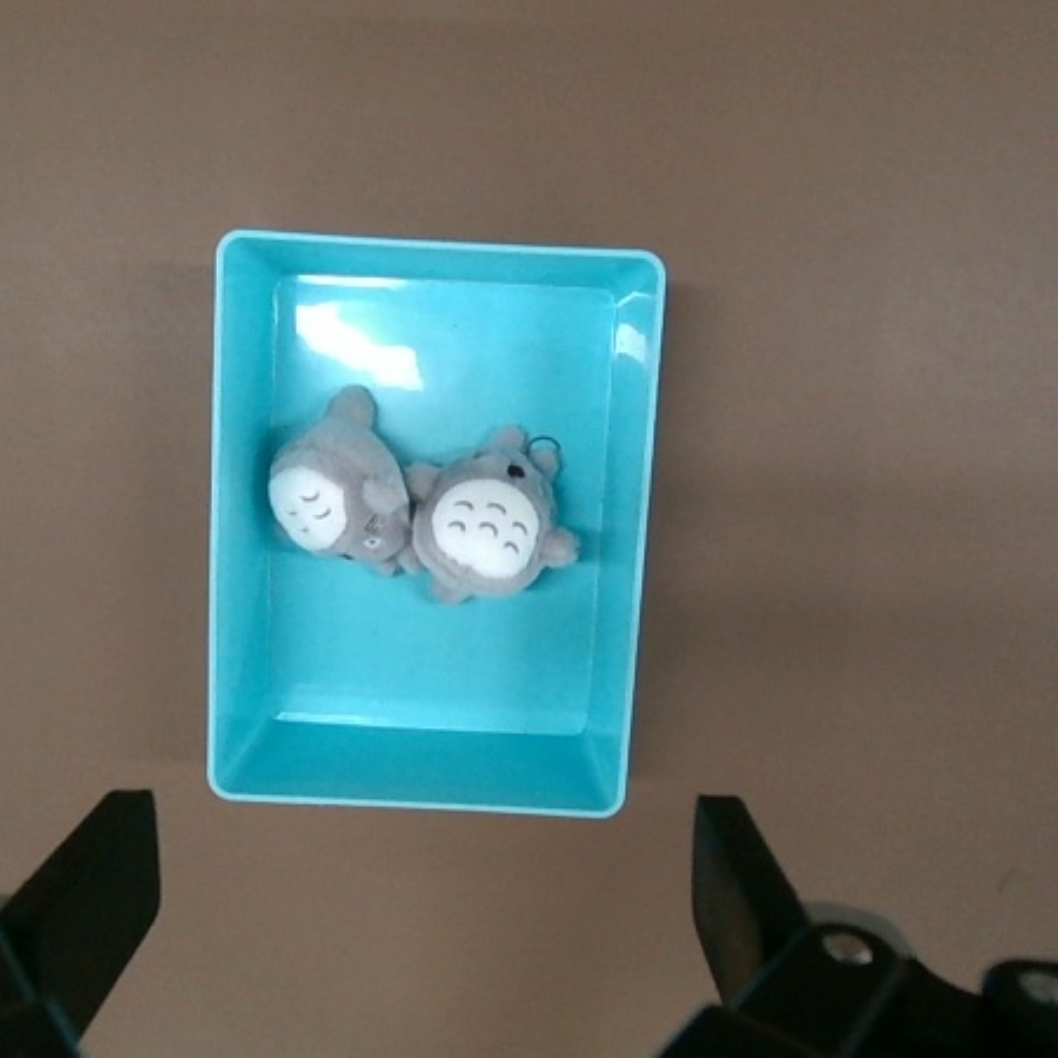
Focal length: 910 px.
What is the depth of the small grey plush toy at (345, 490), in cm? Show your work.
Actual size ≈ 7.9 cm
Edge pixels: (275, 517), (398, 470)
Apparent size = √((398 − 275)² + (517 − 470)²) = 132 px
Distance = focal length × actual size ÷ apparent size = 910 × 7.9 ÷ 132 = 54.5 cm
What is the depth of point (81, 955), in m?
0.12
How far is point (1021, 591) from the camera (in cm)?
61.6
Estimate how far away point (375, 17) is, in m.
0.56
